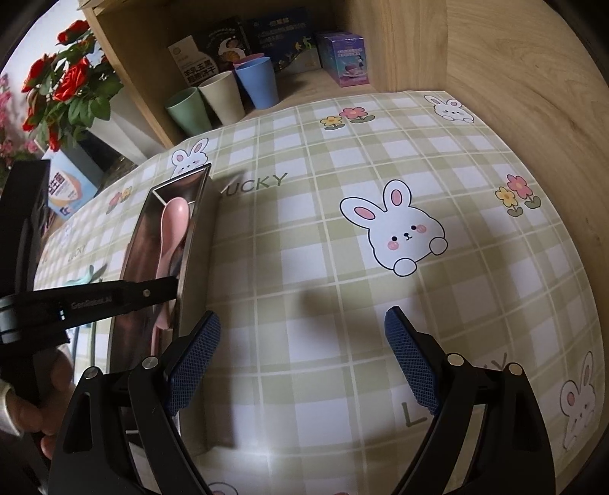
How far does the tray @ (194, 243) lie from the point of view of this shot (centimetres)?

~19.1 centimetres.

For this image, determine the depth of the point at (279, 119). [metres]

~0.329 metres.

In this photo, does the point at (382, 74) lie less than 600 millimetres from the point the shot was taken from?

Yes.

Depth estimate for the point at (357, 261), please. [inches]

~7.2 inches.

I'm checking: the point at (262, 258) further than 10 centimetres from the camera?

Yes.

